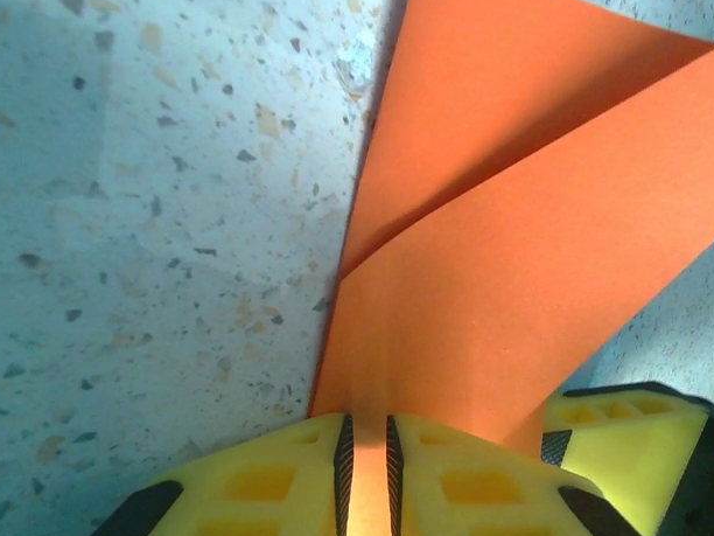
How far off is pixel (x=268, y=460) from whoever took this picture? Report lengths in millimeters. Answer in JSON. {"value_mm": 70}
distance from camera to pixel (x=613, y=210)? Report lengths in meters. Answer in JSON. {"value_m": 0.102}
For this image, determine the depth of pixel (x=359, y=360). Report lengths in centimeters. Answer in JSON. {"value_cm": 9.0}
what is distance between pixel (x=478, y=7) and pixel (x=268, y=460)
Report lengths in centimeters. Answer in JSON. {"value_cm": 8.8}
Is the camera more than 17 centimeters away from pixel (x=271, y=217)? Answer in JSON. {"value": false}
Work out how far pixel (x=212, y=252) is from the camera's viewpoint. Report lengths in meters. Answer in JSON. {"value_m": 0.068}
